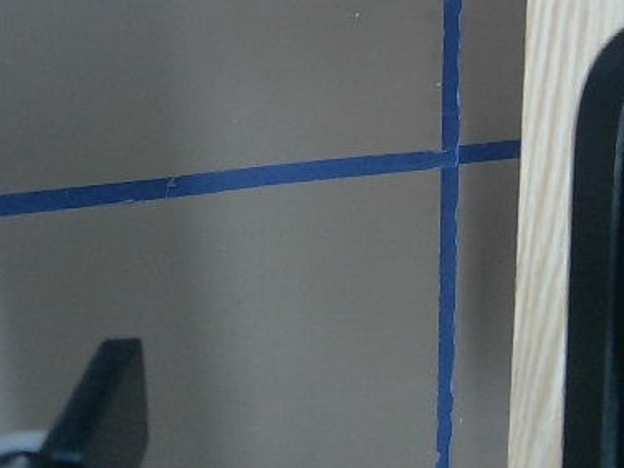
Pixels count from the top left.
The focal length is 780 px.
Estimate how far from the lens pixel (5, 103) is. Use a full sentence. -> Relative to the camera, pixel (5, 103) sits at a depth of 324 millimetres.
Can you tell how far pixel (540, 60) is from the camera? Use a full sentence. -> The depth of pixel (540, 60) is 198 millimetres.
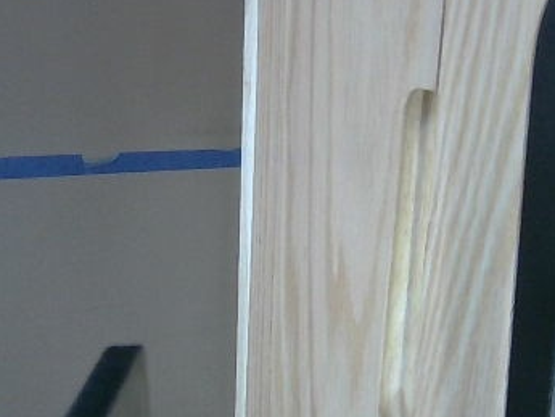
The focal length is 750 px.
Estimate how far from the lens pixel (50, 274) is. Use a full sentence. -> Relative to the camera, pixel (50, 274) sits at a depth of 354 millimetres.
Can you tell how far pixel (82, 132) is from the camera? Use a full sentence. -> The depth of pixel (82, 132) is 343 millimetres.
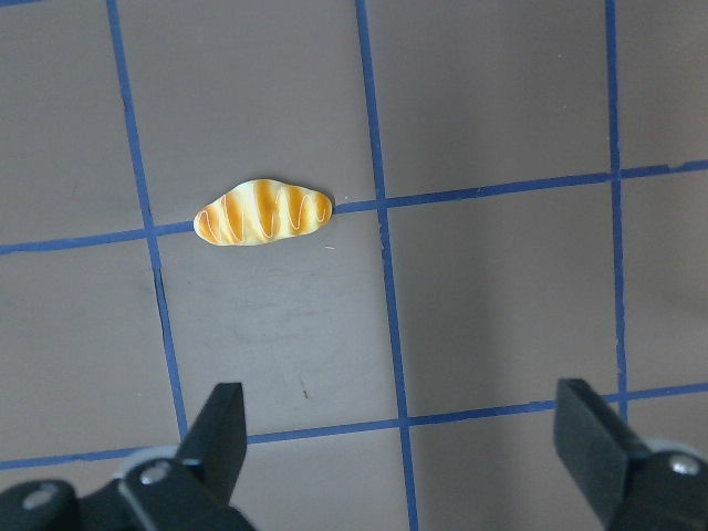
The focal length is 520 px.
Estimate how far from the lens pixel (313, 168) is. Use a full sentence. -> Relative to the camera, pixel (313, 168) sits at a depth of 520 millimetres.
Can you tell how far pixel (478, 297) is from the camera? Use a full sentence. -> The depth of pixel (478, 297) is 542 millimetres.
